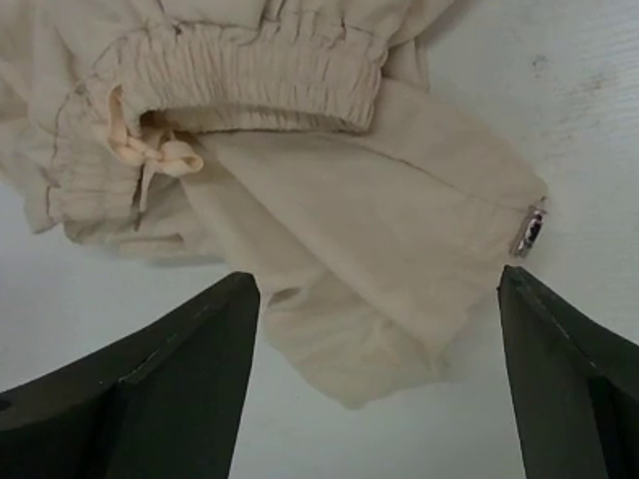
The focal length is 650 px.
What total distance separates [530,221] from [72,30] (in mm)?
253

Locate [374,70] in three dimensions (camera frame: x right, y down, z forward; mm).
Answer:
(28, -86, 321)

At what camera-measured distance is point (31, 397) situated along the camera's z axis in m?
0.086

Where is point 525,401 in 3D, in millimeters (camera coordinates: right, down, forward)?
(40, 32, 123)

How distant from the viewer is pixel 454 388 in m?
0.342

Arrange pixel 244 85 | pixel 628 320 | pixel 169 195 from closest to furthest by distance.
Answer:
pixel 628 320 → pixel 244 85 → pixel 169 195

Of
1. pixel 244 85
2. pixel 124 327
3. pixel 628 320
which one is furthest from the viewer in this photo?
pixel 124 327

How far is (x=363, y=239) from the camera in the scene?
32.6cm

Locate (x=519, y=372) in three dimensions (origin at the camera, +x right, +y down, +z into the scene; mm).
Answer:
(41, 27, 128)

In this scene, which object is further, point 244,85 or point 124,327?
point 124,327

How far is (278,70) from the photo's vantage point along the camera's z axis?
1.068 feet

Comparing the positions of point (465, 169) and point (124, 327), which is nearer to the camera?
point (465, 169)

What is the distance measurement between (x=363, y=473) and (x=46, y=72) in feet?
0.910

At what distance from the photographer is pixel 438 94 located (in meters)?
0.339

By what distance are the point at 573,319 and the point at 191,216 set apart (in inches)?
11.77

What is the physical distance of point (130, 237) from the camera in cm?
40.0

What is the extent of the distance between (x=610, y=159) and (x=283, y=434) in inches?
9.66

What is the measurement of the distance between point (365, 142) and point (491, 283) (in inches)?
3.81

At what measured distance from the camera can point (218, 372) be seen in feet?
0.409

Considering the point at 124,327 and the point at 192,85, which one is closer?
the point at 192,85

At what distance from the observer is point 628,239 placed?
294 mm

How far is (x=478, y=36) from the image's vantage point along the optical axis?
1.073 ft

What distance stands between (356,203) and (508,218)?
0.077 m
